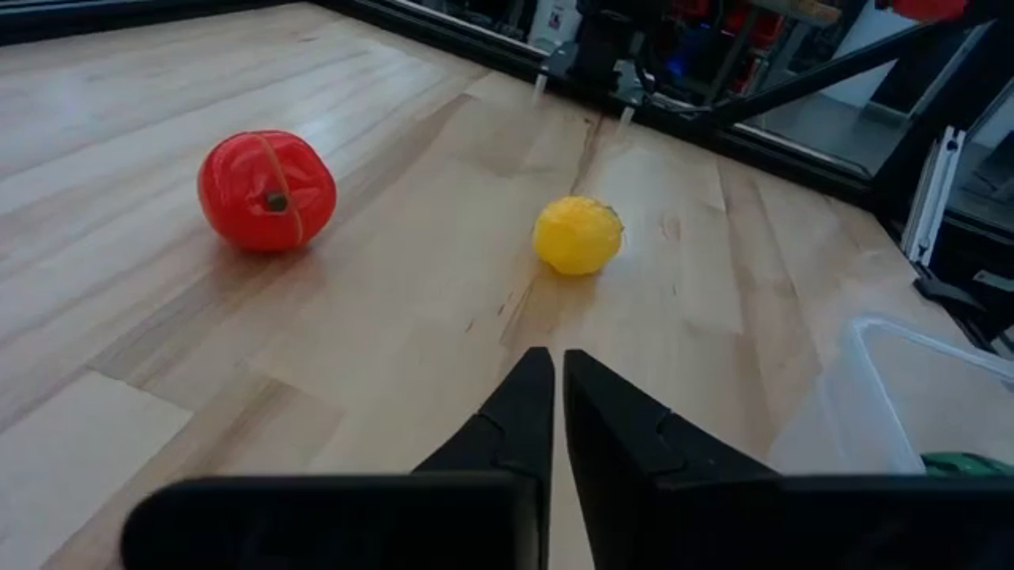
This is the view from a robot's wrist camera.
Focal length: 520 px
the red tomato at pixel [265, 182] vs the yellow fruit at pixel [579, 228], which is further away The yellow fruit.
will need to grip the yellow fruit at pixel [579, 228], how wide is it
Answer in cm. 4.6 cm.
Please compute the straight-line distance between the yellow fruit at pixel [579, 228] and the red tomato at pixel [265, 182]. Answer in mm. 159 mm.
